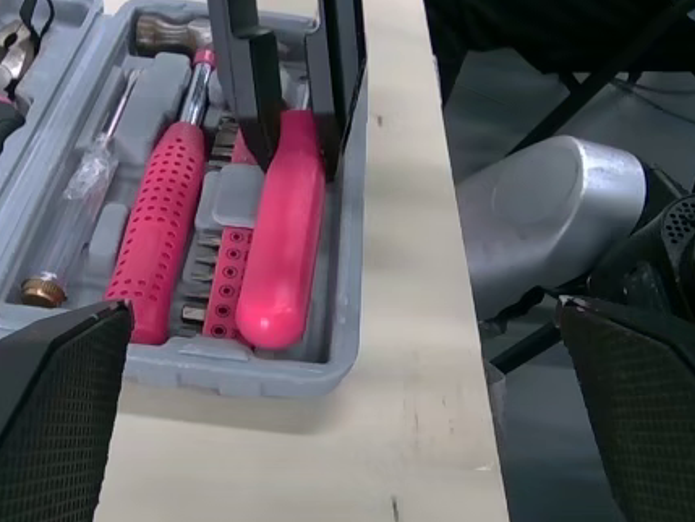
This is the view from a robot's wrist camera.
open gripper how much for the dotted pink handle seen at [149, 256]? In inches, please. For the dotted pink handle seen at [149, 256], the width is 0.8 inches.
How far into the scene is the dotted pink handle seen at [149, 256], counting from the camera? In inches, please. The z-distance from the camera to the dotted pink handle seen at [149, 256] is 8.3 inches.
